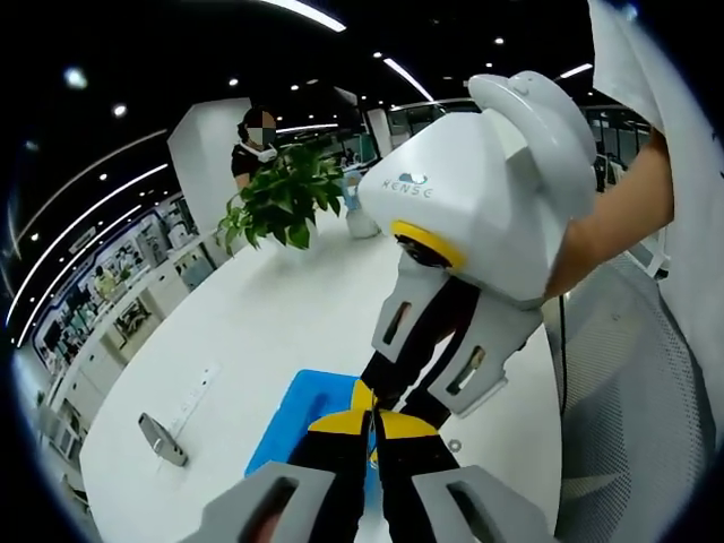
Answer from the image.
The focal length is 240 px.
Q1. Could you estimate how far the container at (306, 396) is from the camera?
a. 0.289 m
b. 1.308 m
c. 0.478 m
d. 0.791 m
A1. a

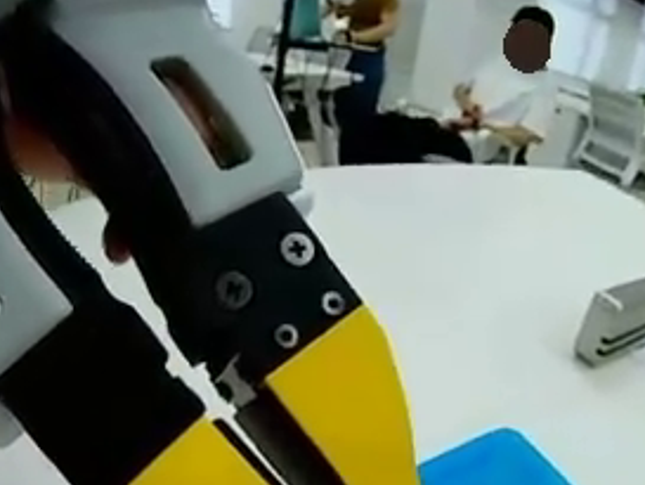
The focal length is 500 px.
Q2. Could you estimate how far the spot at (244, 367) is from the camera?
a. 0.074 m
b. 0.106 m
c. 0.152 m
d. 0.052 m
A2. a

